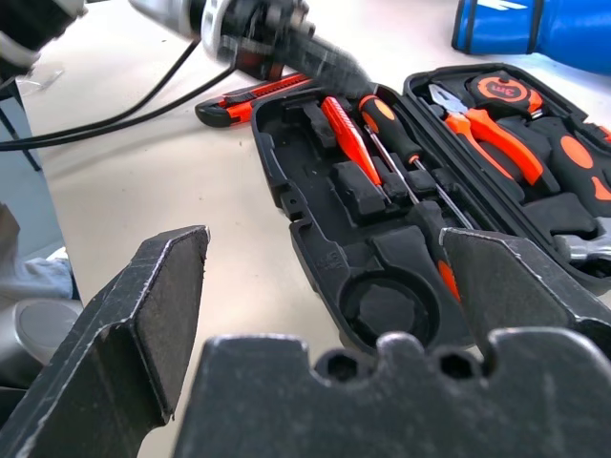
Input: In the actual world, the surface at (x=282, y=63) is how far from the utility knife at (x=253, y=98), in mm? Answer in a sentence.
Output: As the crow flies, the surface at (x=282, y=63) to the utility knife at (x=253, y=98) is 74 mm.
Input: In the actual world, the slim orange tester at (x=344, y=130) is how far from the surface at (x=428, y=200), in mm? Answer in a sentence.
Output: As the crow flies, the slim orange tester at (x=344, y=130) to the surface at (x=428, y=200) is 91 mm.
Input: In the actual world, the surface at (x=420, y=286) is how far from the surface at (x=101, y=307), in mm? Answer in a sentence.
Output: As the crow flies, the surface at (x=420, y=286) to the surface at (x=101, y=307) is 191 mm.
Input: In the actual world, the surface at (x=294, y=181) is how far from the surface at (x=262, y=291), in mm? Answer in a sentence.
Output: As the crow flies, the surface at (x=294, y=181) to the surface at (x=262, y=291) is 91 mm.
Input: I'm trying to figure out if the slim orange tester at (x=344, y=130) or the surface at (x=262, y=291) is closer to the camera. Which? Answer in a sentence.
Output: Between the slim orange tester at (x=344, y=130) and the surface at (x=262, y=291), the lens is nearest to the surface at (x=262, y=291).
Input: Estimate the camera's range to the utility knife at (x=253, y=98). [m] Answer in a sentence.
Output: The depth of the utility knife at (x=253, y=98) is 0.336 m.
